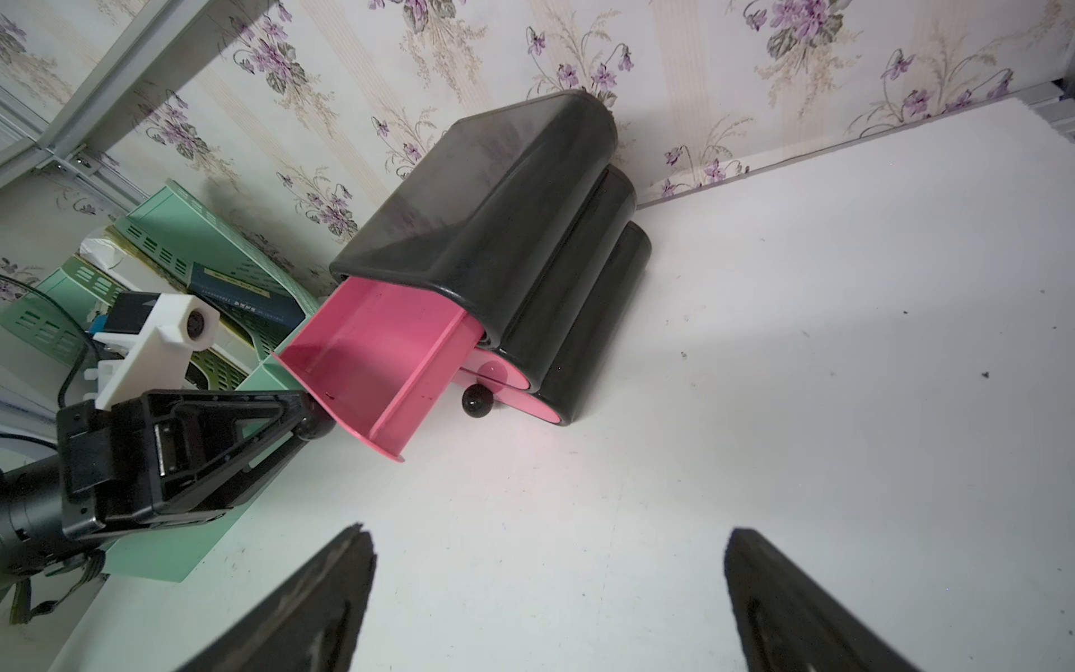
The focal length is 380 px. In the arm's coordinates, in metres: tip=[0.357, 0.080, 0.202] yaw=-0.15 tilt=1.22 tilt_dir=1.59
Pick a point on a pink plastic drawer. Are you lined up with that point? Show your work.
Pink plastic drawer: at (378, 353)
Going straight down, the gripper lands at: (680, 629)
Offset right in the picture ≈ -0.175 m
Offset up in the picture ≈ 0.162 m
Picture right, in the arm's axes = (cos(yaw), sin(yaw)) = (cos(-0.15), sin(-0.15)) = (0.989, -0.149)
Picture up, in the arm's axes = (-sin(yaw), cos(yaw)) = (0.149, 0.989)
Move = offset right × picture right + offset up × picture up = -0.175 × (0.989, -0.149) + 0.162 × (0.149, 0.989) = (-0.149, 0.186) m
Goal = tip + move = (0.357, 0.080) + (-0.149, 0.186) = (0.208, 0.266) m
Distance to move = √((-0.149)² + 0.186²) = 0.238 m
Lined up (within 0.02 m)? 0.238 ≥ 0.02, so no
